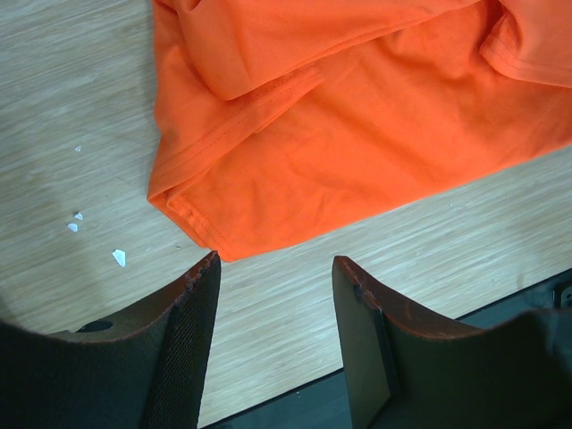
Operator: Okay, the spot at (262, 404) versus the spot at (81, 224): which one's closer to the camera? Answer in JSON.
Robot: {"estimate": "spot at (81, 224)"}
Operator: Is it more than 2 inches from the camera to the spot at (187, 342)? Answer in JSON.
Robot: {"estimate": true}
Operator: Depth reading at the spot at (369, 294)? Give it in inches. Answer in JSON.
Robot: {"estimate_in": 3.8}
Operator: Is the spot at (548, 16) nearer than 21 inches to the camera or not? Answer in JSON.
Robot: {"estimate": true}
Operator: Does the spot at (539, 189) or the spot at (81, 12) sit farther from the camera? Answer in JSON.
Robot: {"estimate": "spot at (539, 189)"}
